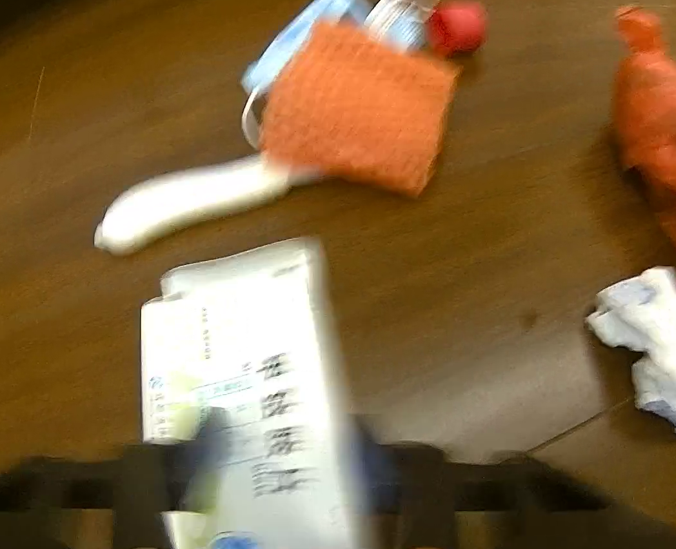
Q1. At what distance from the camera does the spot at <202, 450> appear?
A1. around 104 mm

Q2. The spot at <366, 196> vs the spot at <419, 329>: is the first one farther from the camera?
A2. yep

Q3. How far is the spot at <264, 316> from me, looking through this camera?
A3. around 207 mm

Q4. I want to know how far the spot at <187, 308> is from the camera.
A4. around 212 mm

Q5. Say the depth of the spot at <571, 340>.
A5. around 198 mm

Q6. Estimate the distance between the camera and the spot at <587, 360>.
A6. around 192 mm

